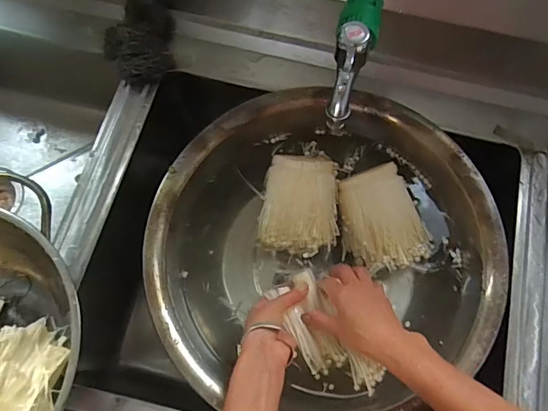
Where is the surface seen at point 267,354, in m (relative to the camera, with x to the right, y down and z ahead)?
(-0.007, 0.155, 0.458)

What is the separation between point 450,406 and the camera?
0.383 metres

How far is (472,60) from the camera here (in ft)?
1.819

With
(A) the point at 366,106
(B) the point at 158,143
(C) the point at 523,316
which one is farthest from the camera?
(B) the point at 158,143

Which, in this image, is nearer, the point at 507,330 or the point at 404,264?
the point at 507,330

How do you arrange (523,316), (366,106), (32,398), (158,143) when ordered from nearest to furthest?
(32,398) < (523,316) < (366,106) < (158,143)

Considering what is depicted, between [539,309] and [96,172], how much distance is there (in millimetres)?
551

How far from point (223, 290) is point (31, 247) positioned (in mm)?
235

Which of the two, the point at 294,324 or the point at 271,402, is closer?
the point at 271,402

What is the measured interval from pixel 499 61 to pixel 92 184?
1.764ft

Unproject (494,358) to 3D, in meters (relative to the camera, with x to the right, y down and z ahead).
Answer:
(0.252, 0.175, 0.488)

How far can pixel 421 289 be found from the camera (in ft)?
1.879

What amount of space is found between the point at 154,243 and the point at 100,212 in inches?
3.11

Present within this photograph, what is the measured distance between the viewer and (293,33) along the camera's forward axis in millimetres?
591

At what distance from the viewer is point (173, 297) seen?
0.540 metres

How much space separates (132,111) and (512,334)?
53.3cm

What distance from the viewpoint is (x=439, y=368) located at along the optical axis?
0.406 metres

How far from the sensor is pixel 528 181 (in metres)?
0.532

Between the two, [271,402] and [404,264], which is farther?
[404,264]

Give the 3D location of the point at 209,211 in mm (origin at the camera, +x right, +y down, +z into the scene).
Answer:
(-86, 8, 598)

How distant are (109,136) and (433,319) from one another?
470 millimetres

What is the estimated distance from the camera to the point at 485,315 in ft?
1.603

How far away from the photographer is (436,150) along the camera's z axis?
53.8cm
